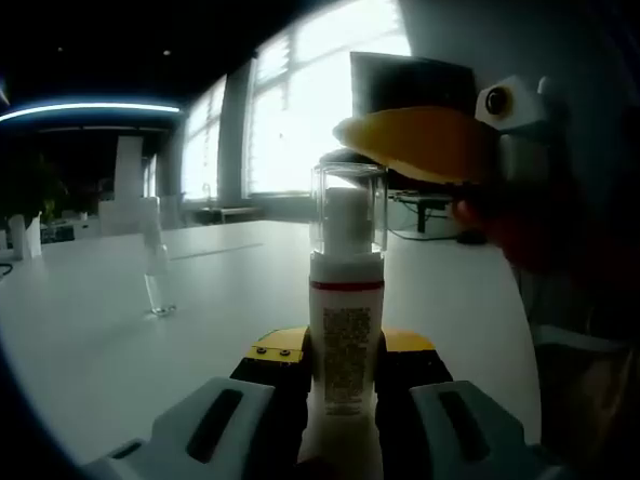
Give me the range from the camera to pixel (x=201, y=292).
Options: 27 centimetres | 57 centimetres | 12 centimetres
27 centimetres
Give me the range from the camera to pixel (x=218, y=240).
Options: 100 centimetres | 229 centimetres | 66 centimetres | 151 centimetres
66 centimetres
Give me the range from the camera to pixel (x=414, y=306).
Options: 22 centimetres | 12 centimetres
22 centimetres
Give me the range from the camera to pixel (x=215, y=309).
Options: 79 centimetres | 12 centimetres | 42 centimetres | 22 centimetres
22 centimetres
Give me the range from the camera to pixel (x=507, y=279).
Options: 49 centimetres | 25 centimetres
25 centimetres
Give me the range from the camera to pixel (x=248, y=134).
Options: 219 centimetres | 126 centimetres
219 centimetres
What's the spatial distance between pixel (x=215, y=309) and pixel (x=414, y=306)?
Options: 5 centimetres | 2 centimetres | 10 centimetres | 21 centimetres
21 centimetres
